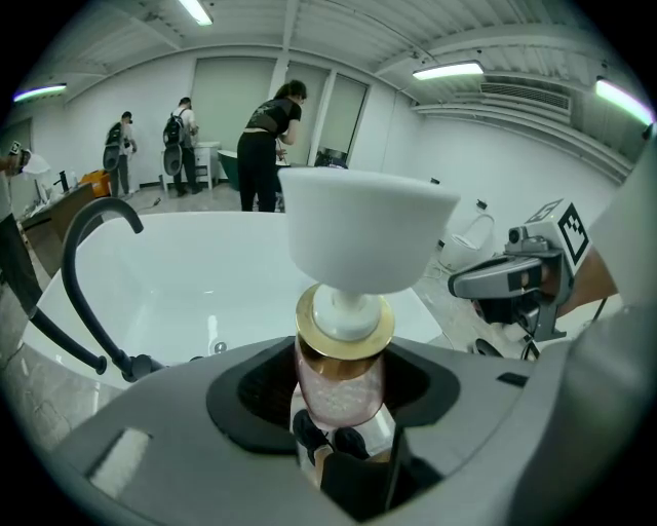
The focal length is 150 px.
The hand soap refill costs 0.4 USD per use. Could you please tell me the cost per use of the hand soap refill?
The hand soap refill costs 0.4 USD per use.
Could you estimate how far the point at (290, 318) is from the camera in feet?
2.7
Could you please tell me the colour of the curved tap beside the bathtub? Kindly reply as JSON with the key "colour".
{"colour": "black"}
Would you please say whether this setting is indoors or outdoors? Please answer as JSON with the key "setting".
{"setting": "indoors"}
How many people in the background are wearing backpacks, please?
Two people in the background are wearing backpacks.
